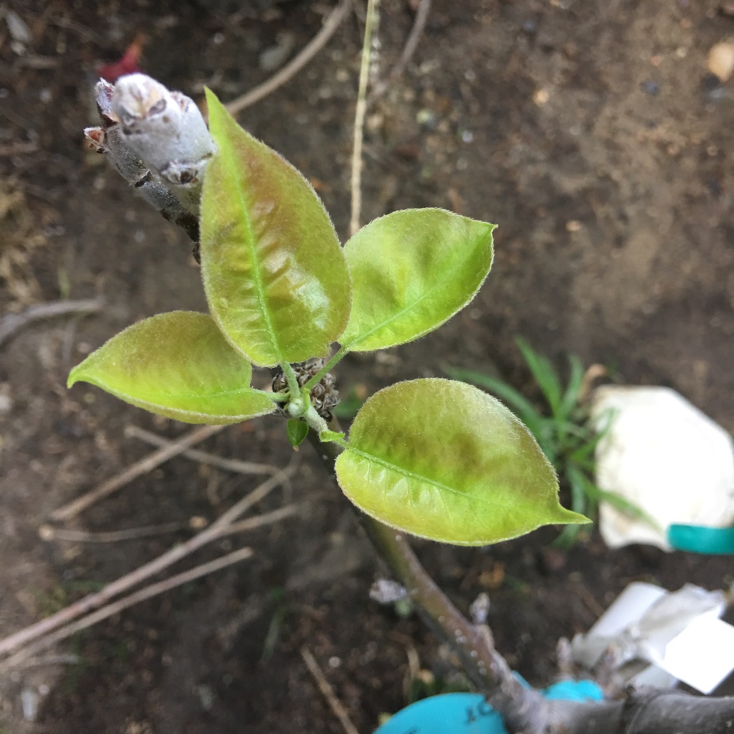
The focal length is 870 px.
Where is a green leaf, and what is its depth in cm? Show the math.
Position in the image: (267, 253)
Endpoints: (208, 90), (302, 360)
Apparent span = √((302 − 208)² + (360 − 90)²) = 286 px
Physical span ≈ 4.7 cm
Depth = focal length × physical span ÷ apparent span = 870 × 4.7 ÷ 286 = 14.3 cm
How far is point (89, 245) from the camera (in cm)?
39.2
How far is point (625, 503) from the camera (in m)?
0.395
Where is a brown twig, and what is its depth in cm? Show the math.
Position in the image: (134, 471)
Endpoints: (52, 518), (222, 425)
Apparent span = √((222 − 52)² + (518 − 425)²) = 194 px
Physical span ≈ 8.4 cm
Depth = focal length × physical span ÷ apparent span = 870 × 8.4 ÷ 194 = 37.7 cm
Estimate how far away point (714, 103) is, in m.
0.437
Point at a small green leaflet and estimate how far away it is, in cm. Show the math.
Position in the image: (448, 465)
Endpoints: (349, 433), (587, 520)
Apparent span = √((587 − 349)² + (520 − 433)²) = 253 px
Physical span ≈ 4.4 cm
Depth = focal length × physical span ÷ apparent span = 870 × 4.4 ÷ 253 = 15.1 cm
